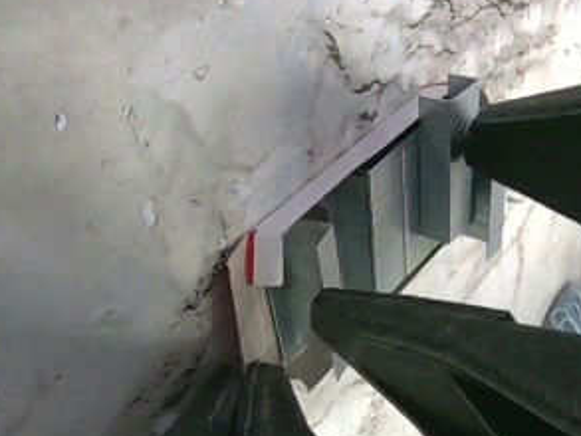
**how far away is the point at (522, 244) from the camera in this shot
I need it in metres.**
0.277 m

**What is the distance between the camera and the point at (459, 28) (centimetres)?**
19.3 cm

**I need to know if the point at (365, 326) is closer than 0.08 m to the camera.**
No

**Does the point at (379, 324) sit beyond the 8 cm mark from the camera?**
Yes

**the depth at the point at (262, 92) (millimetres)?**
139 mm

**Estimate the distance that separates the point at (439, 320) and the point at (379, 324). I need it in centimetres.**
1.2 cm

